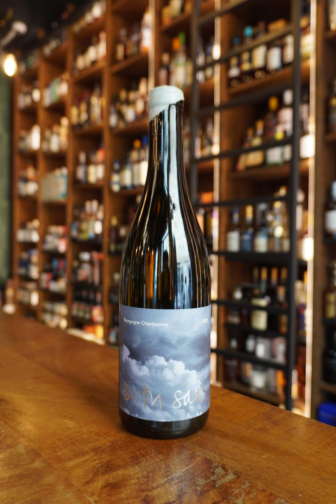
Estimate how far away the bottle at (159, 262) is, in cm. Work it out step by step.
Endpoints: (165, 86), (165, 438)
Actual size ≈ 31.9 cm
Size in the image = 438 - 86 = 352 px
Focal length ≈ 390 px
Depth = focal length * actual size / size in the image = 390 * 31.9 / 352 = 35.3 cm
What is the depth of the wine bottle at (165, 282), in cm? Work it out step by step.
Endpoints: (170, 85), (161, 438)
Actual size ≈ 32.0 cm
Size in the image = sqrt((170 - 161)^2 + (438 - 85)^2) = 353 px
Depth = focal length * actual size / size in the image = 390 * 32.0 / 353 = 35.4 cm
